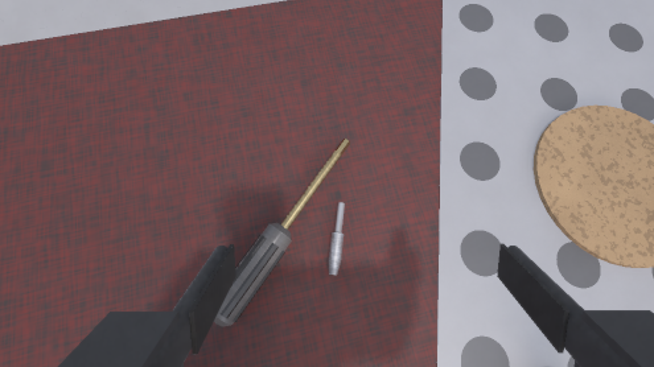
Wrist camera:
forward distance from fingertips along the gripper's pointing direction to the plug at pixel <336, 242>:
8.0 cm
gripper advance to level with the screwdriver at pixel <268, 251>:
6.8 cm
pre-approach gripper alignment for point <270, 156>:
left: 5.0 cm / up: 0.9 cm
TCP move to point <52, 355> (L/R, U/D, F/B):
left: 15.1 cm / down: 7.9 cm / forward: 5.1 cm
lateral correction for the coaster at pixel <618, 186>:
right
